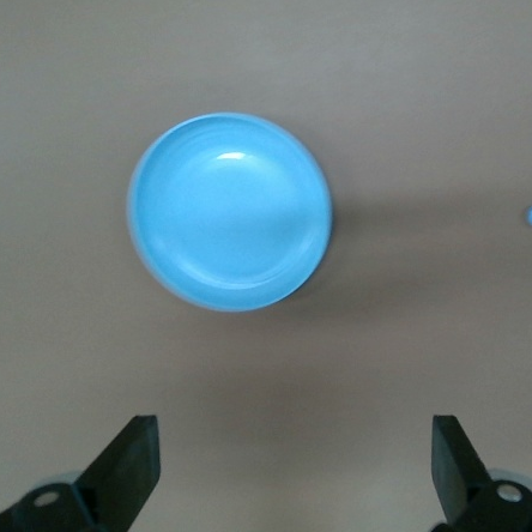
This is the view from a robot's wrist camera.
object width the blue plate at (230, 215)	20.1cm.
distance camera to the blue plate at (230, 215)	47.5cm.
